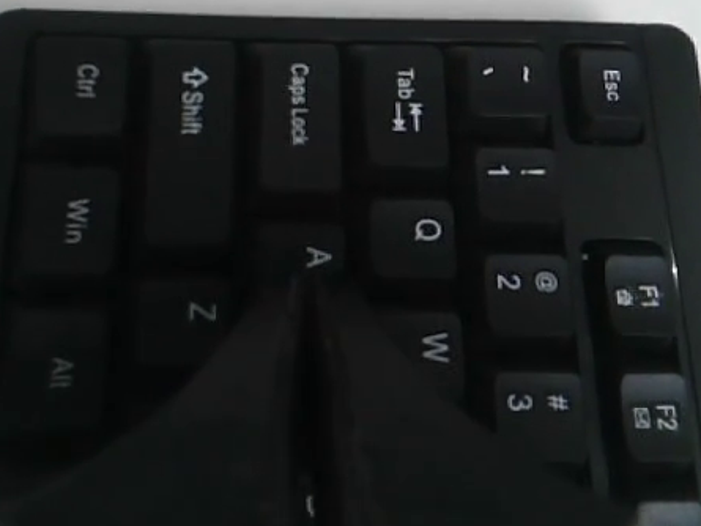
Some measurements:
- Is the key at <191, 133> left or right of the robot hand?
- Left
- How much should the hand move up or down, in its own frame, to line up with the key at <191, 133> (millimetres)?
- 30mm up
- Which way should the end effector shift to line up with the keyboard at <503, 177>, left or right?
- Right
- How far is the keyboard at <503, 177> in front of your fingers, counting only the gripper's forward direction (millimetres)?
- Approx. 24mm
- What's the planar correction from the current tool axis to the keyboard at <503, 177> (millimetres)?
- 35mm right, 22mm up
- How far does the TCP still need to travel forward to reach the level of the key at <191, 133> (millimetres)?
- Approx. 27mm
